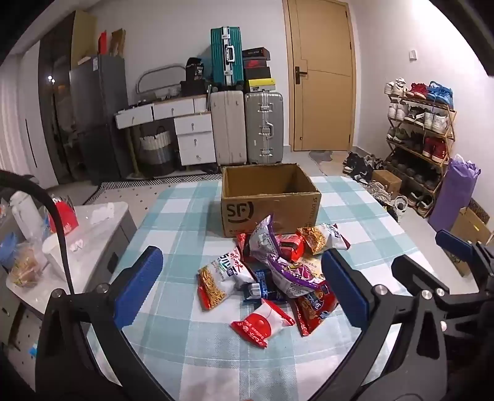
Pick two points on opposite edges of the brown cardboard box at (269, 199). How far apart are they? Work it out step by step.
Real span ≈ 24.8 cm
Endpoints: (221, 202), (320, 196)
Span in the image = √((320 - 221)² + (202 - 196)²) = 99 px
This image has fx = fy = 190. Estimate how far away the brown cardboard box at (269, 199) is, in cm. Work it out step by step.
Depth = focal length × real span / span in the image = 190 × 24.8 / 99 = 47.6 cm
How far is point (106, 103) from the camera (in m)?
1.547
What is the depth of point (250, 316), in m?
0.274
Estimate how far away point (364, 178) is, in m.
1.803
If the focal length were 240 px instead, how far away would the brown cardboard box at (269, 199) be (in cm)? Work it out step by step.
Depth = focal length × real span / span in the image = 240 × 24.8 / 99 = 60.1 cm
